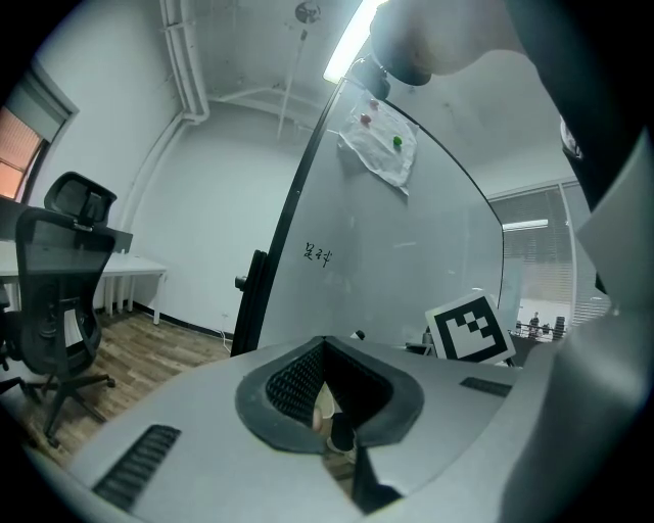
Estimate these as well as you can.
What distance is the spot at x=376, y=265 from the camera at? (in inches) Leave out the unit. 11.7
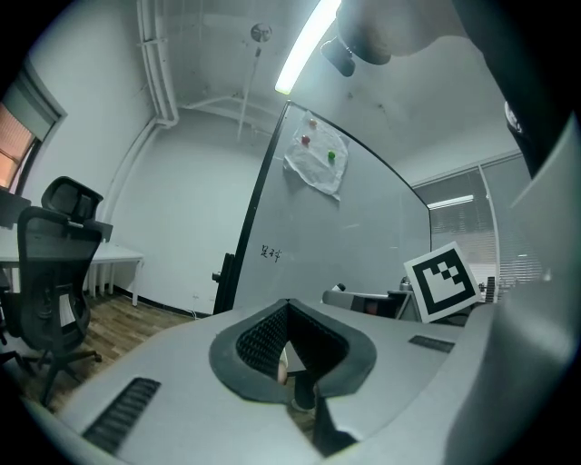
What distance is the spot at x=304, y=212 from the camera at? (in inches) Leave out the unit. 14.2
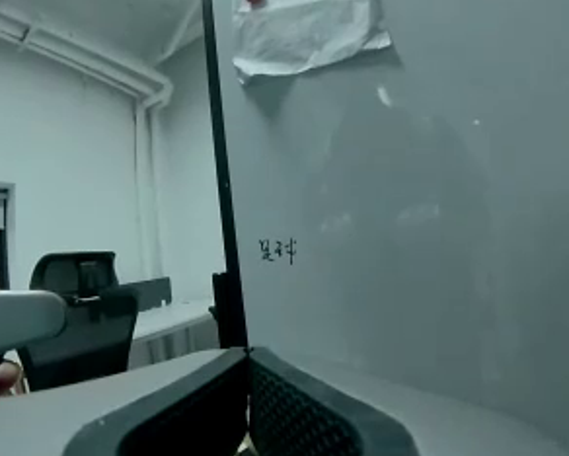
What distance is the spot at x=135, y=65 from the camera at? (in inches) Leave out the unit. 85.9
